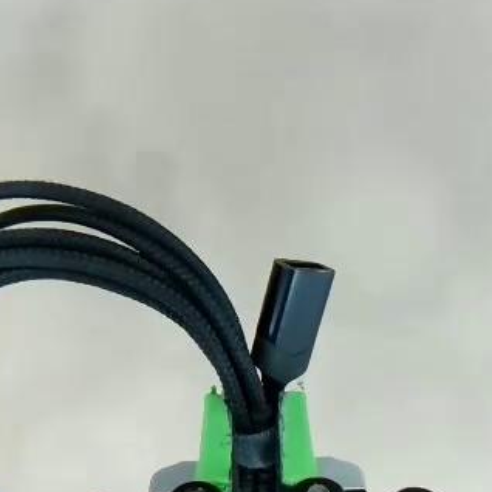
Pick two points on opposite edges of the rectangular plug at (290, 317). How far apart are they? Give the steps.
Actual size ≈ 3.3 cm
Edge pixels: (273, 386), (305, 262)
Size in the image = sqrt((305 - 273)^2 + (386 - 262)^2) = 128 px
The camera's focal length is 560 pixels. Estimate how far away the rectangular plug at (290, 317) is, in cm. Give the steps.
Depth = focal length * actual size / size in the image = 560 * 3.3 / 128 = 14.4 cm
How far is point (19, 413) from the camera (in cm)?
32.8
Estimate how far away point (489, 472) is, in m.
0.326
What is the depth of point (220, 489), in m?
0.110
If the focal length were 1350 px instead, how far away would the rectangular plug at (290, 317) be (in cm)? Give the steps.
Depth = focal length * actual size / size in the image = 1350 * 3.3 / 128 = 34.8 cm
